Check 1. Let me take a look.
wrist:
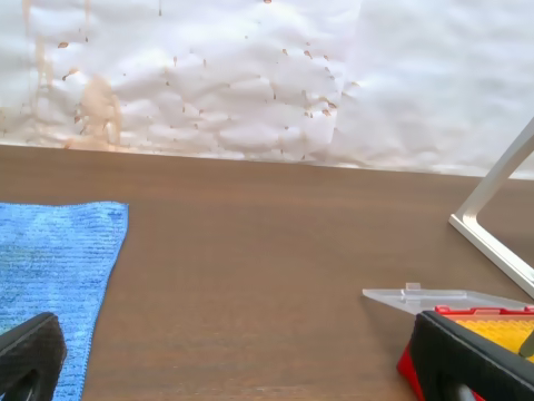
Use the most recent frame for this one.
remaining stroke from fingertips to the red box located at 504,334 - 5.5 inches
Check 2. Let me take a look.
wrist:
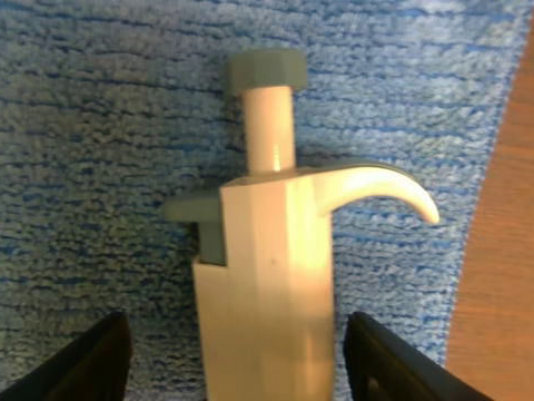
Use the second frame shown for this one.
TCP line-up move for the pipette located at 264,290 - right: 0.3 inches, up: 0.9 inches
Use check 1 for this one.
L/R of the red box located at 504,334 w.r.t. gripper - right
